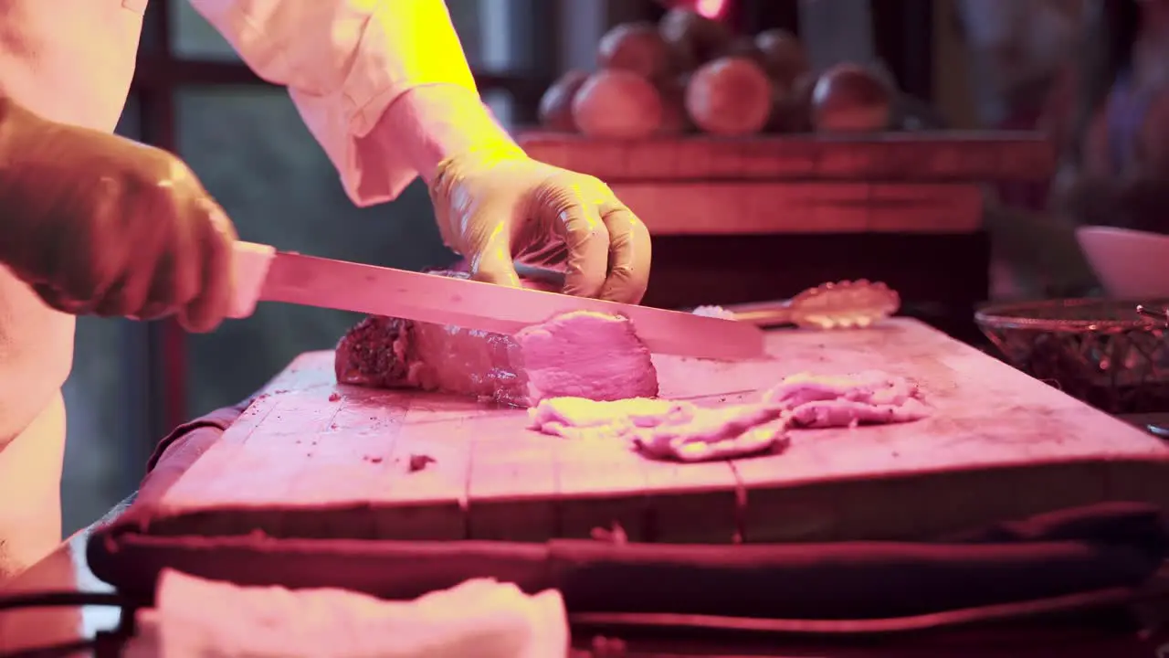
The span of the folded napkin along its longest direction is 19.8 centimeters.
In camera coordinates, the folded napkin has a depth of 77.6 centimeters.
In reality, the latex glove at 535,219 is 8.0 centimeters wide.
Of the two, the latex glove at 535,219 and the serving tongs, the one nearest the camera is the latex glove.
